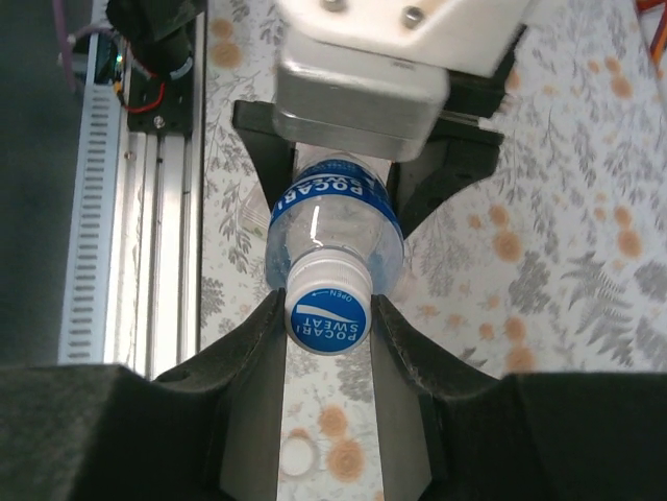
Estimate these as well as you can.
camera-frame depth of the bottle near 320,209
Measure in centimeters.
~16.2 cm
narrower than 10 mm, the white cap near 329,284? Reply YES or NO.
NO
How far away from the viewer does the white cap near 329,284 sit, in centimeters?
~12.9 cm
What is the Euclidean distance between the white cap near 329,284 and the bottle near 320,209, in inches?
~1.7 in
